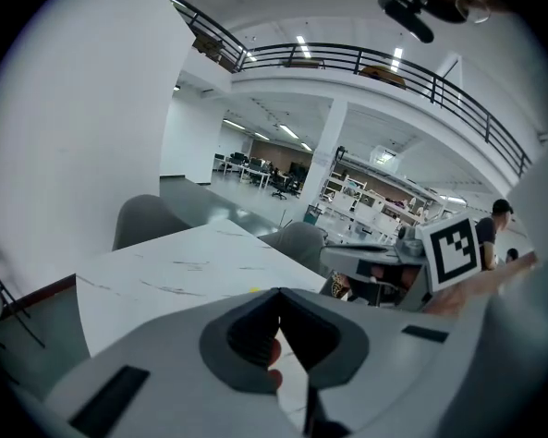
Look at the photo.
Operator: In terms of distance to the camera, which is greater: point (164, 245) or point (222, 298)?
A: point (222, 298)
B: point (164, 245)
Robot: B
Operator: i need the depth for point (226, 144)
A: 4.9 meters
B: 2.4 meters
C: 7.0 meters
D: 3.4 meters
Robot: A
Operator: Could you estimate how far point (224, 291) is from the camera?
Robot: 0.4 meters
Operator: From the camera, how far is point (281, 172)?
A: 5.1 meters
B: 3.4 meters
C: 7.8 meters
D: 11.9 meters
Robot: A
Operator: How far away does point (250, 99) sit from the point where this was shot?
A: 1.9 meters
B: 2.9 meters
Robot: B
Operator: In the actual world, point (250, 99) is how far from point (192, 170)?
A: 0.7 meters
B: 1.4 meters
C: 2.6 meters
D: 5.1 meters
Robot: C
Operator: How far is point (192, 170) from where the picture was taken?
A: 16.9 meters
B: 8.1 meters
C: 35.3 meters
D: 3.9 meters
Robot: D
